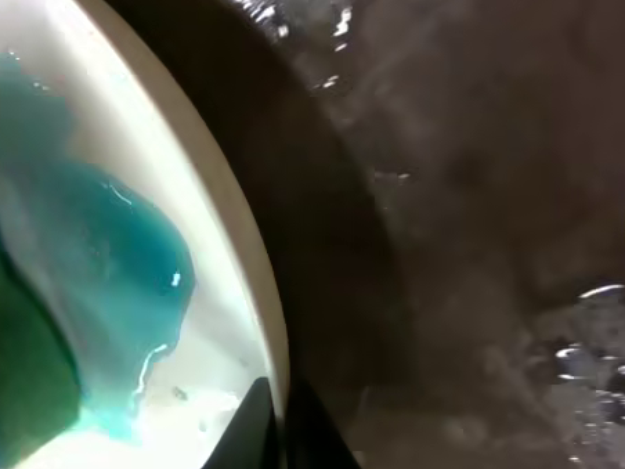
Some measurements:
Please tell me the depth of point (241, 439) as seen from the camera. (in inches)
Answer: It's roughly 2.6 inches from the lens.
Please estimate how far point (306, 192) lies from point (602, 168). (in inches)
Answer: Close to 1.8 inches.
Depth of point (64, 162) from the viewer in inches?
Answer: I'd say 3.7 inches.
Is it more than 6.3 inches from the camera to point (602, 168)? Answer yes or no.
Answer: No.
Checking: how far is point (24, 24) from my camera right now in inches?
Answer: Point (24, 24) sits about 3.4 inches away.
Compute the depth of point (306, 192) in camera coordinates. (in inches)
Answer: Approximately 3.3 inches.
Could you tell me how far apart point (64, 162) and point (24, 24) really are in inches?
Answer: About 1.1 inches, straight-line.
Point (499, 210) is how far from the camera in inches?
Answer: 2.9 inches.
